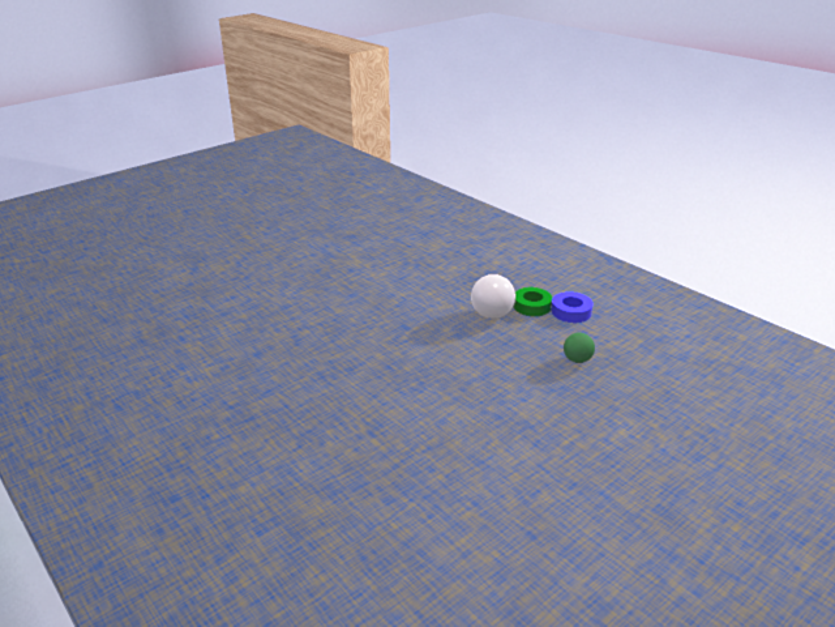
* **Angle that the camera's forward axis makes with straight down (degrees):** 58
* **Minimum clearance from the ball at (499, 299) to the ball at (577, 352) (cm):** 10.7
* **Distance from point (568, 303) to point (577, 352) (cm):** 16.5
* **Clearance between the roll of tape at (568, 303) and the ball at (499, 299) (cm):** 6.1
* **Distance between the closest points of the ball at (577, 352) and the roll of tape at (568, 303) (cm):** 7.6
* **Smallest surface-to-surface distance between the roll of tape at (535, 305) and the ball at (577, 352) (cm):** 10.0
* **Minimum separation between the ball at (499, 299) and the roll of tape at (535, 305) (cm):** 1.0
